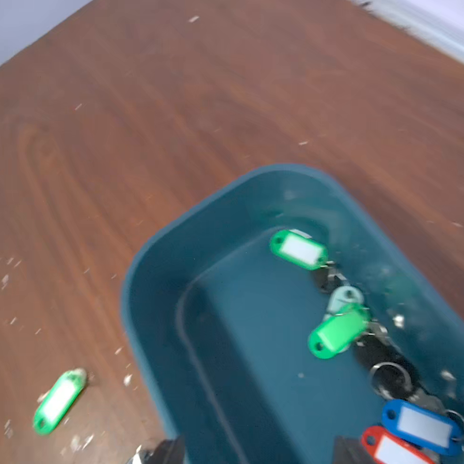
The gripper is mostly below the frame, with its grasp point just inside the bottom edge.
Q: Along the gripper's pointing direction, would the bright green tagged key seen at (345,326) lie beyond a 6 cm advance?
A: Yes
Q: If I wanted my jaws lined up with the green key tag seen at (65,391), how far would I slide sideways? Round it.
A: Left: 15 cm
Q: If the end effector travels 30 cm straight along where it's pointed, does it stop short of the green key tag seen at (65,391)?
A: No
